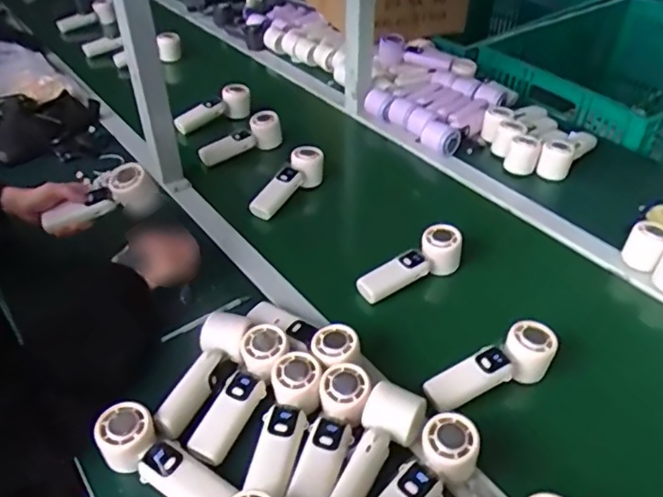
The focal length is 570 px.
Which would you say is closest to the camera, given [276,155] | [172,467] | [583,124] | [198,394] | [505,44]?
[172,467]

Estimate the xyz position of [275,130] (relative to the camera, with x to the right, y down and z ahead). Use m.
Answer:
(-0.109, -0.231, 1.122)

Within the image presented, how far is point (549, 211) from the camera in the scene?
3.483 feet

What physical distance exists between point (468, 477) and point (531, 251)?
0.440m

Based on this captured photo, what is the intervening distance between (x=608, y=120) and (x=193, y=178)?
883 mm

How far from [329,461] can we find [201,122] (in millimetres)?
829

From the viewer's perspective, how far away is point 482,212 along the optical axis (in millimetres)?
983

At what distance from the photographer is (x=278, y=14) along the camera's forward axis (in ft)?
5.310

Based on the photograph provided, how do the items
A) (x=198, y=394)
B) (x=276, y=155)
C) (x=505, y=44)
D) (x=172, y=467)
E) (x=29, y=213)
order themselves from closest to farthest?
1. (x=172, y=467)
2. (x=198, y=394)
3. (x=29, y=213)
4. (x=276, y=155)
5. (x=505, y=44)

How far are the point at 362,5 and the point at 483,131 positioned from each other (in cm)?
33.7

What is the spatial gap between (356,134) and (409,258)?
0.490m

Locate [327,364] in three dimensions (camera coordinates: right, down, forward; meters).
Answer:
(-0.005, 0.132, 0.655)

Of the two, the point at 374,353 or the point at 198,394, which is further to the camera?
the point at 374,353

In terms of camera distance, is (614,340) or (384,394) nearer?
(384,394)

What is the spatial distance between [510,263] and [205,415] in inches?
21.43

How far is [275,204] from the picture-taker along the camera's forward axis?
97.2 centimetres

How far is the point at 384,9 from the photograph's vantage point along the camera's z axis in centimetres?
132.6

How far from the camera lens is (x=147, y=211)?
2.942 ft

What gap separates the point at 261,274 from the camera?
3.824 feet

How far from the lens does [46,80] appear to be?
1449mm

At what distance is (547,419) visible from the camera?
0.896m

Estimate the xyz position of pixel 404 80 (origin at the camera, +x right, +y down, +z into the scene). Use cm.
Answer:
(16.2, -37.5, 128.2)

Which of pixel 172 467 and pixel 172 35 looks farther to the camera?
pixel 172 35
